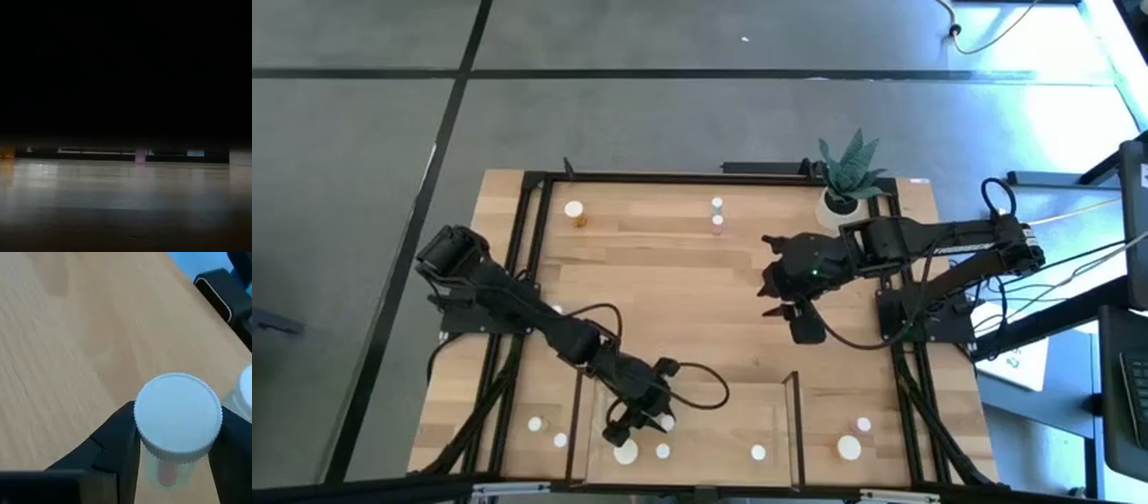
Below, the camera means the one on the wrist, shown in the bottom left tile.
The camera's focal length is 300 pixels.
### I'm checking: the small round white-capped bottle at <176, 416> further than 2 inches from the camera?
yes

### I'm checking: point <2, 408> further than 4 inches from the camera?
yes

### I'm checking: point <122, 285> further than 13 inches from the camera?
no

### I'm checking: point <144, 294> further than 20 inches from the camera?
no

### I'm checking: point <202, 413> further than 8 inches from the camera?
no

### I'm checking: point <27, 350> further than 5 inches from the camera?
yes

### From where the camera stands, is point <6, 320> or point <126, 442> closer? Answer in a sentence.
The closer one is point <126, 442>.

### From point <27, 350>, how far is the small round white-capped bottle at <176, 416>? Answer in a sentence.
It's about 5.1 inches.

